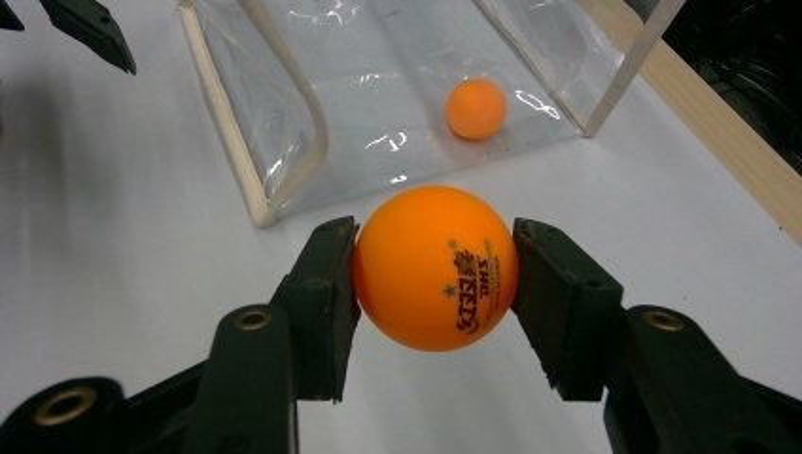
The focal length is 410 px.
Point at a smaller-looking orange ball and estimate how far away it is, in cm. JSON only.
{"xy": [477, 101], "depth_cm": 26.4}
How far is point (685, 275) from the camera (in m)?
0.258
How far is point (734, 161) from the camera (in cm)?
34.6
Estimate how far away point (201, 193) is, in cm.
23.8
